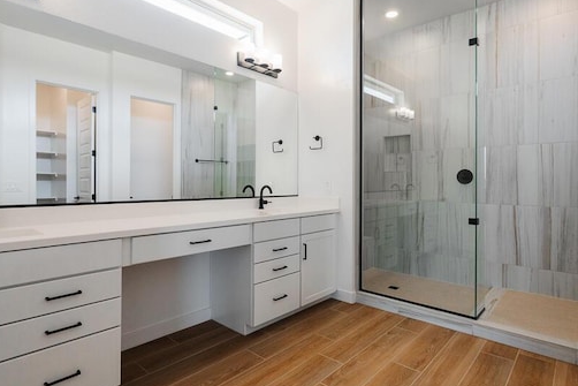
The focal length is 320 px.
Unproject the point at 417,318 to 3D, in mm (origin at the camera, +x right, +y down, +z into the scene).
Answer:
(1014, 988, 2599)

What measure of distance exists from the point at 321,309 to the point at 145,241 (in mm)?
1698

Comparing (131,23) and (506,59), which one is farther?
(506,59)

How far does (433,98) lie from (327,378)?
243cm

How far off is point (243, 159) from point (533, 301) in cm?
275

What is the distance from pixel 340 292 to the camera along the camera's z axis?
2.98 meters

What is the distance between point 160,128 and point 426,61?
2.40m

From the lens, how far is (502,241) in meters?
3.13

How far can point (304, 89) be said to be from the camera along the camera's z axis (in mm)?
3200

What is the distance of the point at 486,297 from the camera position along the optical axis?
2816 millimetres

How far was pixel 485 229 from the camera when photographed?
3201 mm

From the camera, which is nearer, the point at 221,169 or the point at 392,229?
the point at 221,169

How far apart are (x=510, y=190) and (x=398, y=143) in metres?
1.14

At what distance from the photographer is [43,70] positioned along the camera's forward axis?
1698 millimetres

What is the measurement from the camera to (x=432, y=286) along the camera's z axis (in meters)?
2.88

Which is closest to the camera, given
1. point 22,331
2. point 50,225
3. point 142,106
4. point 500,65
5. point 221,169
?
point 22,331

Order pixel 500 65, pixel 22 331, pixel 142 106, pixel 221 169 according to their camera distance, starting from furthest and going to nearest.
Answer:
pixel 500 65 → pixel 221 169 → pixel 142 106 → pixel 22 331

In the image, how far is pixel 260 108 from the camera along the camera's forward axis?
2.90 m

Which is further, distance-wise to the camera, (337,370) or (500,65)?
(500,65)

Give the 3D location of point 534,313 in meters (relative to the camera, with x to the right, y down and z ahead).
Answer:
(1.87, 0.92, 2.52)

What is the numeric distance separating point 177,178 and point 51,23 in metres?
1.14

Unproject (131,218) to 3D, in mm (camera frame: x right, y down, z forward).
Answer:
(-1006, 158, 2028)

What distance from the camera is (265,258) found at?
7.40ft
